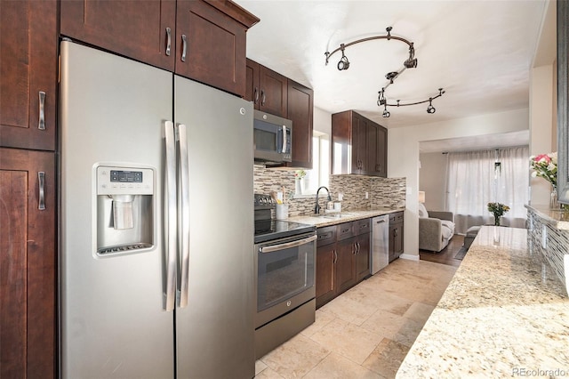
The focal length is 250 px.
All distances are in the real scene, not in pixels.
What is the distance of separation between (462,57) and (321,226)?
2.02 m

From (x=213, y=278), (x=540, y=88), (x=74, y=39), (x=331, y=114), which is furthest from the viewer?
(x=331, y=114)

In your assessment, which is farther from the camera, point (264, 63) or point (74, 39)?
point (264, 63)

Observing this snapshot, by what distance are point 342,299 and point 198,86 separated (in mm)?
2688

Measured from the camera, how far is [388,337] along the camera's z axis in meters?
2.19

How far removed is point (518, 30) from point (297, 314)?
2822 mm

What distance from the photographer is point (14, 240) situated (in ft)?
2.90

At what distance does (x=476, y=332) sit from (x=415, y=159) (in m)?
4.47

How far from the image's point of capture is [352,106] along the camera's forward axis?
3635 millimetres

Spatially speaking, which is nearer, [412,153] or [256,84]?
[256,84]

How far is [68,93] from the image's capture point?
950 mm

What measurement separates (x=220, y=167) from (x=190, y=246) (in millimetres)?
453

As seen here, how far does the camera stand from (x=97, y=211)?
103 centimetres

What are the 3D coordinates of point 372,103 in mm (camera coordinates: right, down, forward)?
(1243, -1205, 3520)

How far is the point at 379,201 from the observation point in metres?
5.09

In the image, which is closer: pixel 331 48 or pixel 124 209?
pixel 124 209

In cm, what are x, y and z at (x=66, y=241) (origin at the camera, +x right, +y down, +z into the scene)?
(-82, 20, 94)

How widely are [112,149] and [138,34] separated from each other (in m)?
0.56

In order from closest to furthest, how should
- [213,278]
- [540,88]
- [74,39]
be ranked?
1. [74,39]
2. [213,278]
3. [540,88]

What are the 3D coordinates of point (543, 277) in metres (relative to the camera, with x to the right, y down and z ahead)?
(1.15, 0.39, 1.11)

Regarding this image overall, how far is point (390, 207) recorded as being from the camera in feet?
16.0

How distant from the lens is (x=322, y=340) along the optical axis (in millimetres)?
2152

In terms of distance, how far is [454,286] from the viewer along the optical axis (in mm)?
1008
